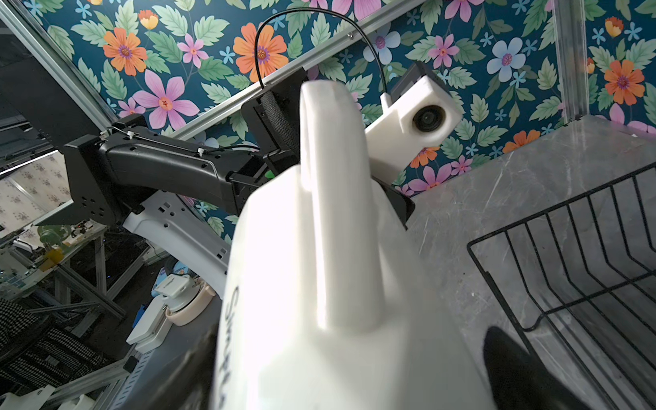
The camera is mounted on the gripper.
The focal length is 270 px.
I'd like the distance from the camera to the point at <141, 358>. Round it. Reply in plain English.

The distance from the camera to the point at <141, 358> is 77 cm.

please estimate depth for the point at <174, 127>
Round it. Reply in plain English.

Along the camera's viewing axis, the point at <174, 127> is 70 cm out.

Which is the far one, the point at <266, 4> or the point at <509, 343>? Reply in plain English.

Of the point at <266, 4> and the point at <509, 343>, the more distant from the viewpoint is the point at <266, 4>.

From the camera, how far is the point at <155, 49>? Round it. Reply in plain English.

The point at <155, 49> has a depth from the camera of 62 cm.

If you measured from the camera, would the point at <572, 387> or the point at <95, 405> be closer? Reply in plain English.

In the depth comparison of the point at <572, 387> and the point at <95, 405>, the closer one is the point at <572, 387>.

